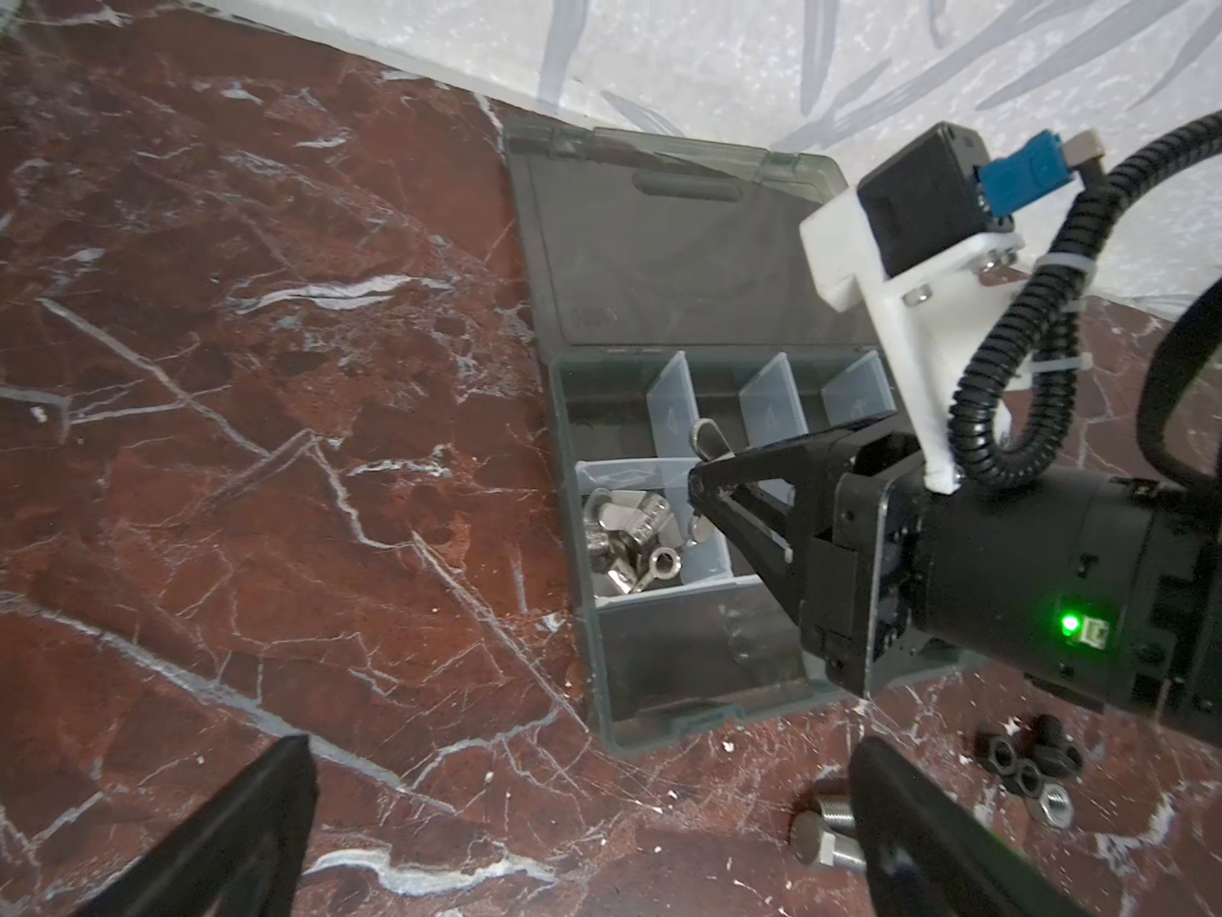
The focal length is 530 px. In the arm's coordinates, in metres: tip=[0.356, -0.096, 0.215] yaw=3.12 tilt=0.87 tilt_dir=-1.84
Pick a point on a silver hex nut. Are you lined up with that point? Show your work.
Silver hex nut: at (1051, 804)
Spot straight below the gripper: (474, 718)
Error right in the picture ≈ 0.372 m
Error up in the picture ≈ -0.056 m
Picture right, in the arm's axes = (cos(yaw), sin(yaw)) = (cos(3.12), sin(3.12)) = (-1.000, 0.022)
Picture up, in the arm's axes = (-sin(yaw), cos(yaw)) = (-0.022, -1.000)
Move = error right * picture right + error up * picture up = 0.372 * (-1.000, 0.022) + (-0.056) * (-0.022, -1.000) = (-0.371, 0.064) m
New position = tip + move = (0.356, -0.096) + (-0.371, 0.064) = (-0.015, -0.032) m
Distance to move = sqrt((-0.371)^2 + 0.064^2) = 0.376 m
Lined up (within 0.02 m)? 0.376 >= 0.02, so no
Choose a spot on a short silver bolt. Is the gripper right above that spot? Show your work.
Short silver bolt: at (817, 834)
Spot straight below the gripper: (474, 718)
Error right in the picture ≈ 0.184 m
Error up in the picture ≈ -0.057 m
Picture right, in the arm's axes = (cos(yaw), sin(yaw)) = (cos(3.12), sin(3.12)) = (-1.000, 0.022)
Picture up, in the arm's axes = (-sin(yaw), cos(yaw)) = (-0.022, -1.000)
Move = error right * picture right + error up * picture up = 0.184 * (-1.000, 0.022) + (-0.057) * (-0.022, -1.000) = (-0.183, 0.061) m
New position = tip + move = (0.356, -0.096) + (-0.183, 0.061) = (0.173, -0.035) m
Distance to move = sqrt((-0.183)^2 + 0.061^2) = 0.193 m
Lined up (within 0.02 m)? 0.193 >= 0.02, so no
